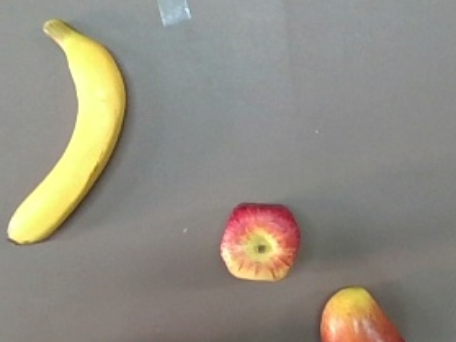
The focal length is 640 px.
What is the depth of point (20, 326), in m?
0.581
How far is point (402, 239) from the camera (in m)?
0.565
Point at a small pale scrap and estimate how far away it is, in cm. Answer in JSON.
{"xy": [172, 5], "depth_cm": 52.4}
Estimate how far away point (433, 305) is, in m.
0.578
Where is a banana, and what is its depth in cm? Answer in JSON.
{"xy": [79, 169], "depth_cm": 52.2}
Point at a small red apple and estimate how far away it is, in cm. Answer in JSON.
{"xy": [260, 239], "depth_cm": 50.6}
